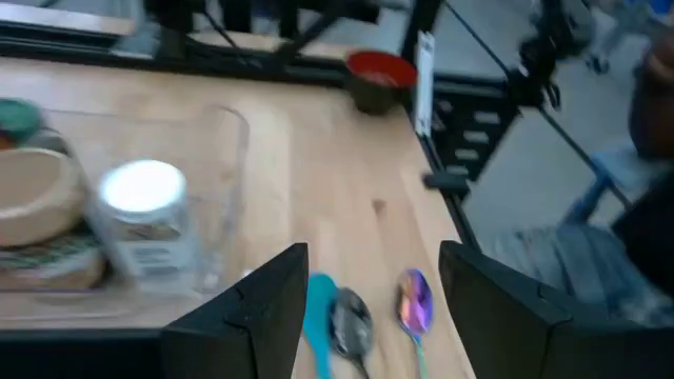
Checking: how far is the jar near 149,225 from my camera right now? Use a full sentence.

The z-distance from the camera to the jar near 149,225 is 21.2 cm.

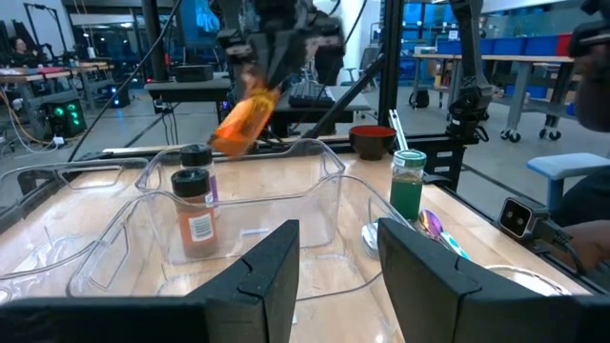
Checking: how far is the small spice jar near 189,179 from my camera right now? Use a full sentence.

The z-distance from the camera to the small spice jar near 189,179 is 36.4 cm.

